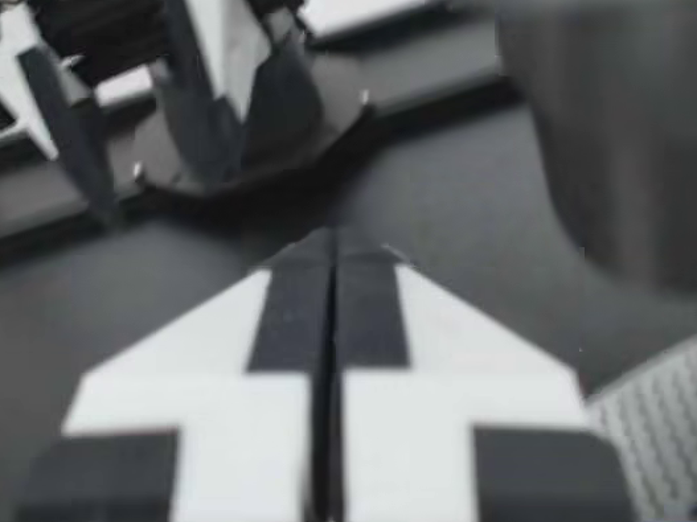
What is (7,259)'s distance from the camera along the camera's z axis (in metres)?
0.662

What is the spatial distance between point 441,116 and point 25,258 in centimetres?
34.7

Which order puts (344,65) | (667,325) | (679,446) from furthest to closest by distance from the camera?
(344,65)
(667,325)
(679,446)

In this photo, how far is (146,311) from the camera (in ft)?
1.854

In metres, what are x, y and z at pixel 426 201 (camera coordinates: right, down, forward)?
(0.054, -0.042, 0.591)

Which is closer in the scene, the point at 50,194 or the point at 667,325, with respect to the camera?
the point at 667,325

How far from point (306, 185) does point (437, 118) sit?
12.1 centimetres

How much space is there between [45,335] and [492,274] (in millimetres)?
304

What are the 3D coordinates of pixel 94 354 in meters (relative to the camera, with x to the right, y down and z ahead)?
(-0.165, 0.061, 0.543)

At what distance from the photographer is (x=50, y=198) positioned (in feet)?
2.380

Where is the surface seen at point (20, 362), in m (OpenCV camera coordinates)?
(-0.218, 0.068, 0.554)

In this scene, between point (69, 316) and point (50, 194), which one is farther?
point (50, 194)

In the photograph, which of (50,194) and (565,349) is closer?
(565,349)

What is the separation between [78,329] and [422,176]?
0.871 feet

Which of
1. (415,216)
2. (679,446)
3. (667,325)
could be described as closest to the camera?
(679,446)

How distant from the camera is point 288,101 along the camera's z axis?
62.8 cm

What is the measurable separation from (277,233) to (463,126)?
0.567ft

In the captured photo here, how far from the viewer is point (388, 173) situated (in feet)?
2.069

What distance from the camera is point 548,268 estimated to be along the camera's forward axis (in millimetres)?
510

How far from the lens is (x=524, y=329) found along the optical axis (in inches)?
18.64

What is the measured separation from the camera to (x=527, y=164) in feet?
1.965

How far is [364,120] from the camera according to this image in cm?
65.4
